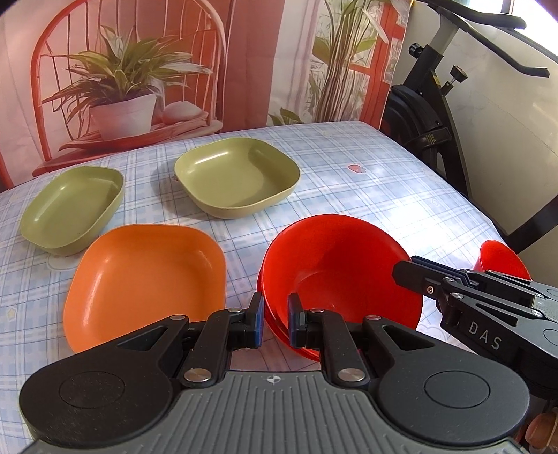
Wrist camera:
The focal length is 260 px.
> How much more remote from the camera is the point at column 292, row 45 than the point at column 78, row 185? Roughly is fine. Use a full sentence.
How much farther the point at column 292, row 45 is than the point at column 78, row 185 from the camera: 18cm.
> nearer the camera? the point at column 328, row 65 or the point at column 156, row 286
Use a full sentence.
Comparing the point at column 328, row 65 and the point at column 156, row 286, the smaller distance from the camera belongs to the point at column 156, row 286.
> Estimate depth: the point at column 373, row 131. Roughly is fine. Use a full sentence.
The distance from the camera to the point at column 373, row 131 comes out to 54cm.
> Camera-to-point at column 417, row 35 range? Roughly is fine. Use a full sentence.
The point at column 417, row 35 appears at a camera distance of 75cm.
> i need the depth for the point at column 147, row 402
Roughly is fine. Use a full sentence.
Relative to the camera, the point at column 147, row 402 sits at a depth of 5cm.
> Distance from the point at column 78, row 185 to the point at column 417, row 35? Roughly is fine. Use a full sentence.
Going straight from the point at column 417, row 35 to the point at column 78, row 185 covers 129cm.
